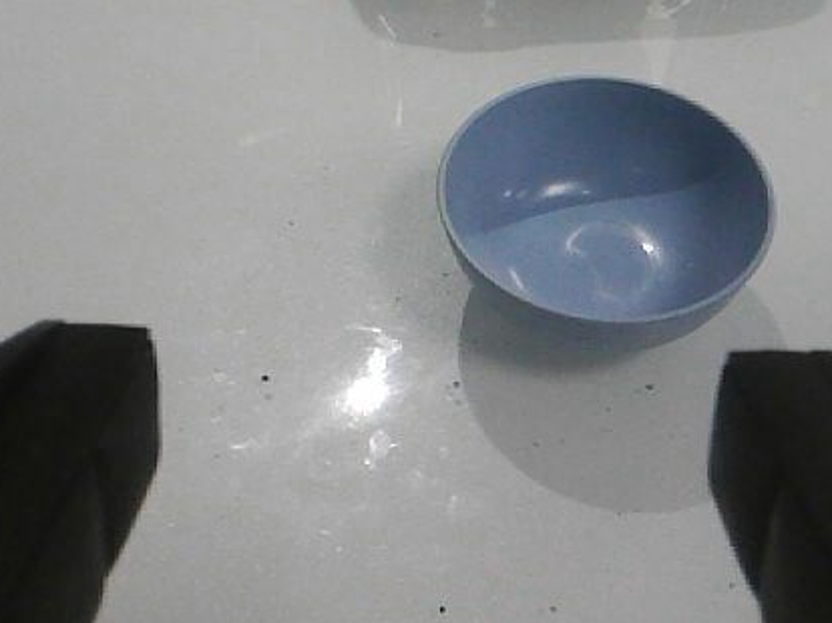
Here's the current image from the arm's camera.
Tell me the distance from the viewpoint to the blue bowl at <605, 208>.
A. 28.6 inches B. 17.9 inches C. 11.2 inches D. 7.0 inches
B. 17.9 inches
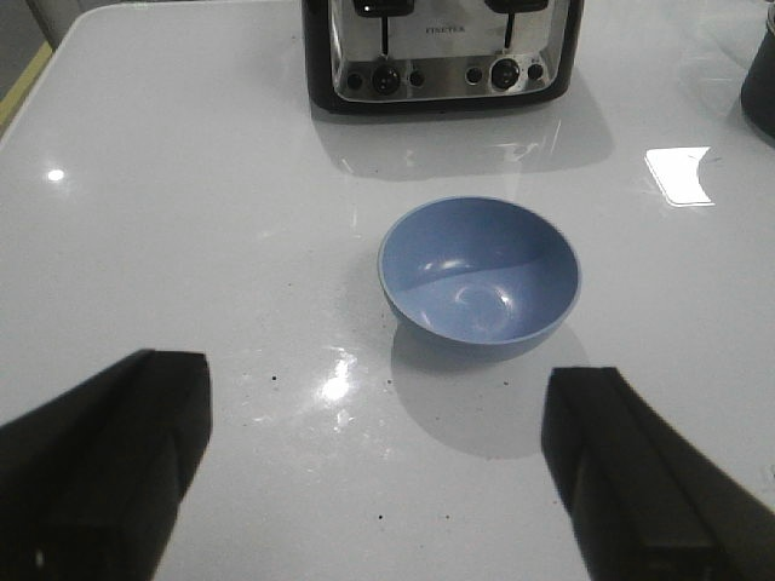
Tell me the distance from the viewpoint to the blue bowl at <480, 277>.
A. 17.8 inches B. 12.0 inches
A. 17.8 inches
